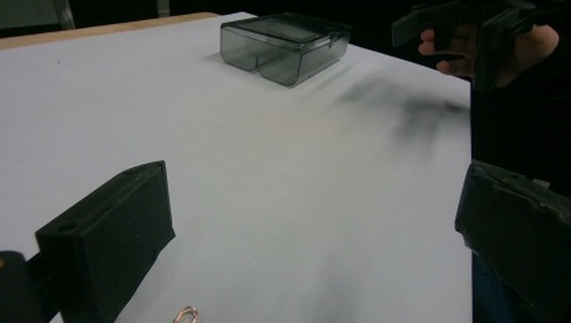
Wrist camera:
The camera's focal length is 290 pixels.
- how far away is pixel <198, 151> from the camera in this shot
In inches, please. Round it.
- 9 inches
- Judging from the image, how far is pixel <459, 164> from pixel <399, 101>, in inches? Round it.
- 5 inches
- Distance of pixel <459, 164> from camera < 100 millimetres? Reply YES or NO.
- NO
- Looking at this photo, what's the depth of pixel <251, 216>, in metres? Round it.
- 0.20 metres
